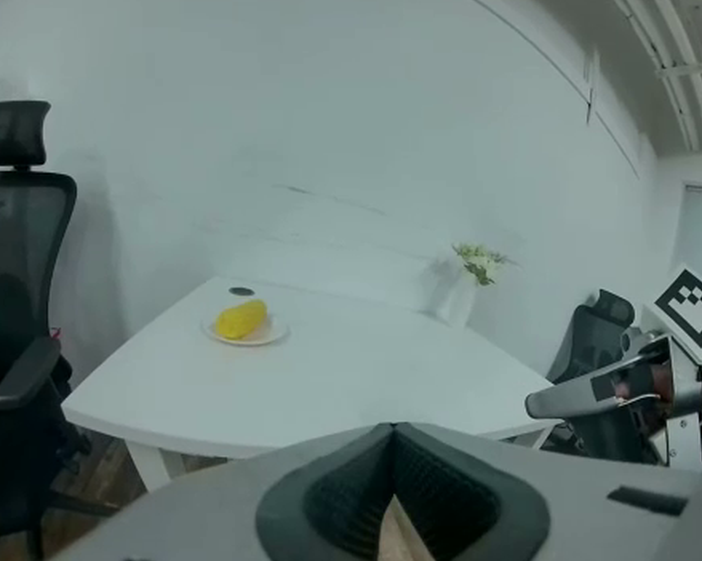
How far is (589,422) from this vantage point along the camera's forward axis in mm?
114

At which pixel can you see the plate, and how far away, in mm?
(250, 333), 432 mm

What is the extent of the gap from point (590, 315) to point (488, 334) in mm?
894

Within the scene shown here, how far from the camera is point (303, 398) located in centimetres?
30.1

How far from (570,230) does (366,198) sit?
1139 millimetres

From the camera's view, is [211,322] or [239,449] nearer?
[239,449]

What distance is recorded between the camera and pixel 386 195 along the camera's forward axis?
80.3cm

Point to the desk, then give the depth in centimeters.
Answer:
(355, 381), 36.9 centimeters

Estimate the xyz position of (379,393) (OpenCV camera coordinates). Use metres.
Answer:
(0.041, 0.175, 0.344)

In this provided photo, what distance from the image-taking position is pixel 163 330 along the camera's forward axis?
0.380 m

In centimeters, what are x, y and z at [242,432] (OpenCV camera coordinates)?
(-12.2, 15.9, 22.3)

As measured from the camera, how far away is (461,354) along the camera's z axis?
577 mm

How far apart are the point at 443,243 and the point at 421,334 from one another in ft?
1.323

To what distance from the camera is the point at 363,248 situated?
831mm

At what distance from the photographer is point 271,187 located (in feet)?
2.415

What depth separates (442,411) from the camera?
32.1 centimetres

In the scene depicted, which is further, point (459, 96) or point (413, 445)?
point (459, 96)

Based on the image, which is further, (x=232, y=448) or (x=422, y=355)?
(x=422, y=355)

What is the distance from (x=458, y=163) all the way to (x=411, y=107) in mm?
264
